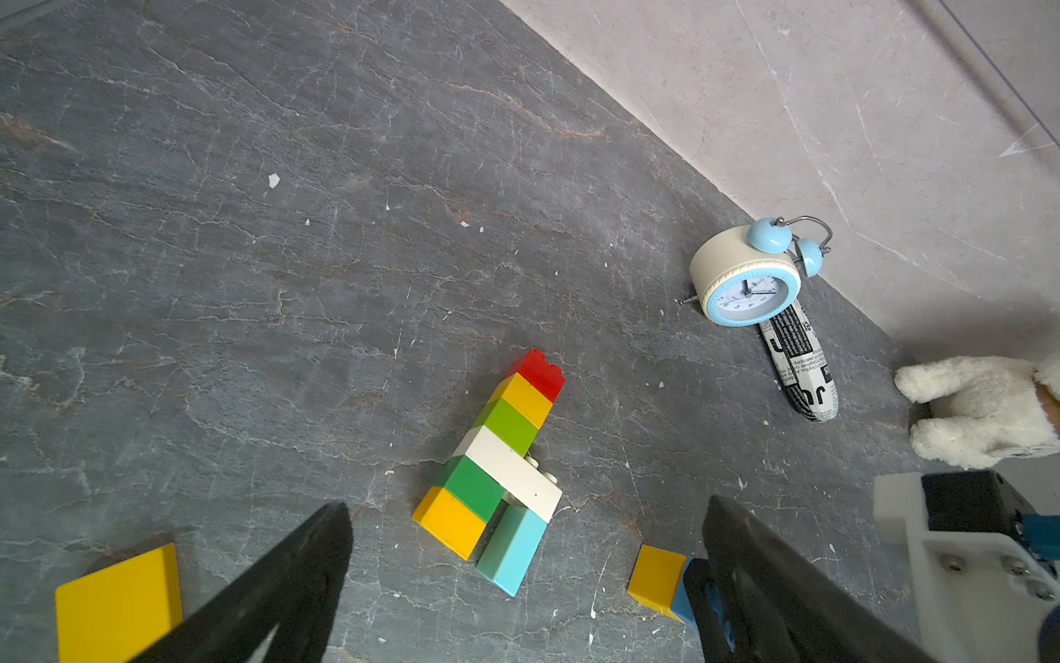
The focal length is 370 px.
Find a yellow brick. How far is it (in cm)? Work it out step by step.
Pixel: (443, 516)
Edges: (423, 499), (476, 542)
Apparent size = sqrt((476 - 423)^2 + (542 - 499)^2) = 68 px
True size ≈ 3.6 cm
Depth = focal length * true size / apparent size = 370 * 3.6 / 68 = 19.6 cm
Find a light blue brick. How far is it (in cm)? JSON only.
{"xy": [513, 544], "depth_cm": 20.7}
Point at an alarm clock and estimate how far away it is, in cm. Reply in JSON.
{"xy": [745, 266], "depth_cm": 31.9}
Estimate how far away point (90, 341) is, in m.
0.184
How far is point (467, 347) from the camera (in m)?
0.267
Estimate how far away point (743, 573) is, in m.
0.082
